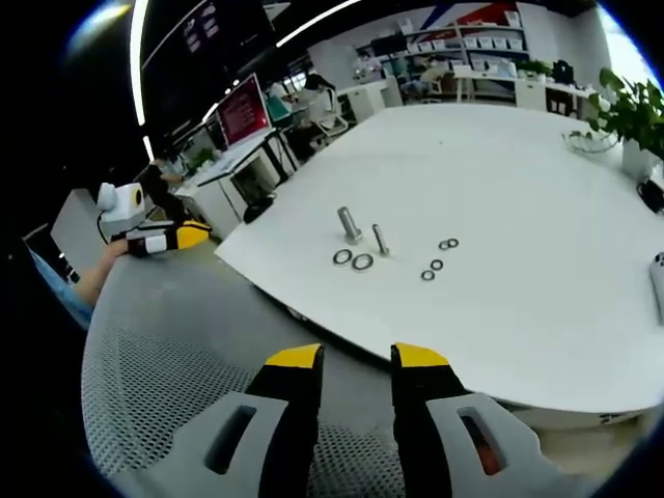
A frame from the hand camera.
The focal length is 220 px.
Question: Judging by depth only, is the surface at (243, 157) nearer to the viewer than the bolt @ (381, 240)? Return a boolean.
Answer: False

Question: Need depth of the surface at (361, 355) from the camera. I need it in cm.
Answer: Its depth is about 25.1 cm.

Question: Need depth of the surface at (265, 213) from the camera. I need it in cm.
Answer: 62.5 cm.

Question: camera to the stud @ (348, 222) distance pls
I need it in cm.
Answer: About 36.1 cm from the camera.

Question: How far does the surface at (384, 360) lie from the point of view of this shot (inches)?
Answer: 9.3 in.

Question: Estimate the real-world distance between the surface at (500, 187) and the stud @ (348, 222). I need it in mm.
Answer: That's roughly 321 mm.

